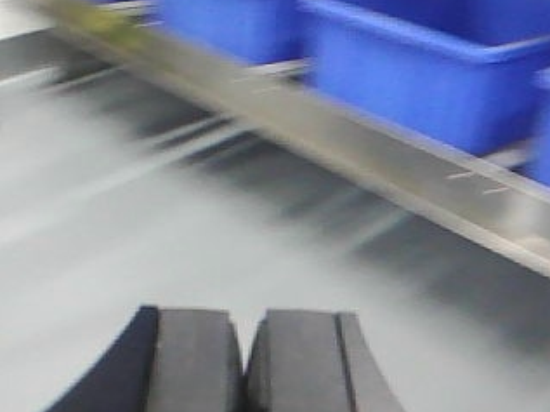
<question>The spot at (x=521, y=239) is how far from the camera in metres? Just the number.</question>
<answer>1.28</answer>
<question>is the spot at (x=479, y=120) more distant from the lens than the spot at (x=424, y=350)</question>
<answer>no</answer>
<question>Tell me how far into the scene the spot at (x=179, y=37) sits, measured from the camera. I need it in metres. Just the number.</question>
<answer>1.70</answer>
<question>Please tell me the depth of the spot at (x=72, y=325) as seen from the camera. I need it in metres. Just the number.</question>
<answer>1.54</answer>
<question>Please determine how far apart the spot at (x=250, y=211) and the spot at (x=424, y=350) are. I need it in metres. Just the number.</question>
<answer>0.53</answer>
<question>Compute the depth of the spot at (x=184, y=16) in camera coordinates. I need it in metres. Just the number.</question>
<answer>1.69</answer>
